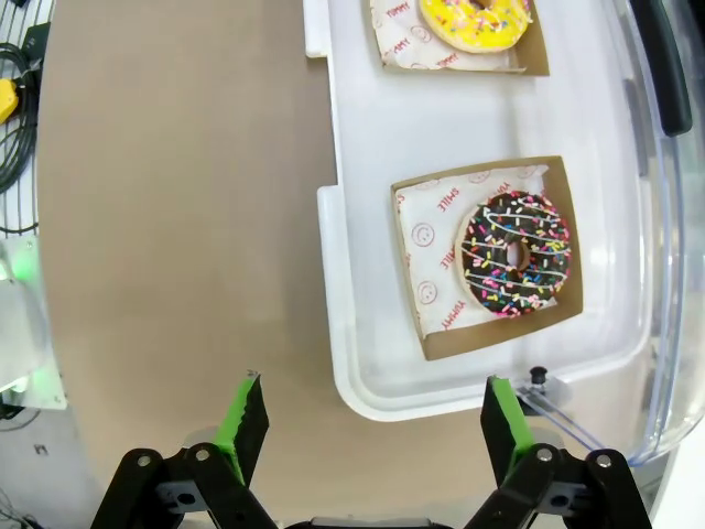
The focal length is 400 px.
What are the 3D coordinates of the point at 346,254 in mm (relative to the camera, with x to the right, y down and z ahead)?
(-5, -14, 279)

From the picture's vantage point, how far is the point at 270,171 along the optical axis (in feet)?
0.953

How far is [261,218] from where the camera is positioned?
0.966ft

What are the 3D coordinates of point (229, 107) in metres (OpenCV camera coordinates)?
(-0.096, -0.129, 0.281)

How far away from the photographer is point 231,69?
0.909 feet

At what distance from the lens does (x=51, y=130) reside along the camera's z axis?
26.5 centimetres

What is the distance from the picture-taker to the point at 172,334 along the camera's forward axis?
0.299m

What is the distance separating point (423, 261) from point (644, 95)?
10.99 inches

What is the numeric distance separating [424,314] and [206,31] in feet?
0.957

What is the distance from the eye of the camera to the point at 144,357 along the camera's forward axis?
0.299 meters

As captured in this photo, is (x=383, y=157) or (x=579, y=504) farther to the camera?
(x=383, y=157)

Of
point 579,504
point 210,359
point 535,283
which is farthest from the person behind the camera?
point 210,359

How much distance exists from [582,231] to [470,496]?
0.907ft

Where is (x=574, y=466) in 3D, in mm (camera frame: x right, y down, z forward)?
(57, 50, 84)

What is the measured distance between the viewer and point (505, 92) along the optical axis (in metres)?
0.292

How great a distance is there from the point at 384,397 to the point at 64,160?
0.336 metres

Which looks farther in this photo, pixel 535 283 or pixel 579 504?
pixel 535 283

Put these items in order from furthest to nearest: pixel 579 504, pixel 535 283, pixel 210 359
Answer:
pixel 210 359
pixel 535 283
pixel 579 504

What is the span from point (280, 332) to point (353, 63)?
0.709 ft

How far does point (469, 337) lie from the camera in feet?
0.975

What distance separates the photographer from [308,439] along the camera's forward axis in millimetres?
320

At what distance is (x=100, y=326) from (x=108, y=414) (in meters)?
0.085

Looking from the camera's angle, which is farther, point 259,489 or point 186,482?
point 259,489
